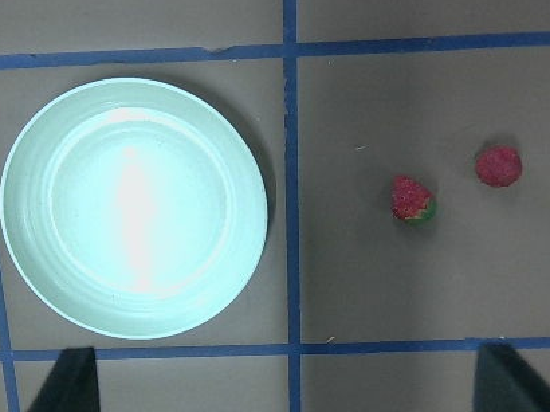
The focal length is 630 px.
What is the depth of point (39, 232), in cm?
47.7
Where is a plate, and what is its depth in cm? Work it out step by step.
Location: (136, 207)
Edge pixels: (0, 208), (266, 208)
Apparent span = 266 − 0 = 266 px
Real span ≈ 19.5 cm
Distance = focal length × real span / apparent span = 630 × 19.5 / 266 = 46.2 cm
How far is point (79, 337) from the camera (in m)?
0.514
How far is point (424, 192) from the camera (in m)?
0.452
